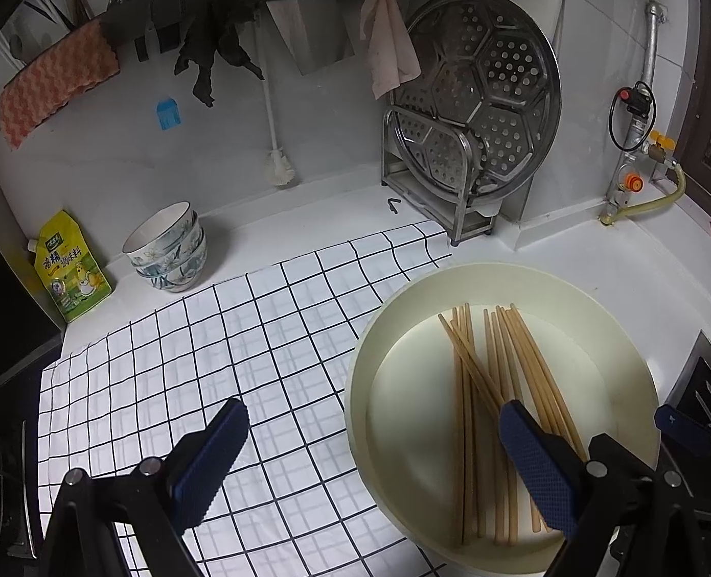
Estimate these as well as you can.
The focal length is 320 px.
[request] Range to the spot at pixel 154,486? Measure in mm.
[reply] 51 millimeters.
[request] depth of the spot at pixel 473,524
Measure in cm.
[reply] 17.9 centimeters.
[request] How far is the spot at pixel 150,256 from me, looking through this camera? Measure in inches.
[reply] 13.0 inches.
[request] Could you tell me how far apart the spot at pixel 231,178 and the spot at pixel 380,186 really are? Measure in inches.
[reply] 10.7 inches.
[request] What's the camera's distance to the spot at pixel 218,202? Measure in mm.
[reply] 475 millimeters.
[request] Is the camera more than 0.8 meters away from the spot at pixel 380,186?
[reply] No.
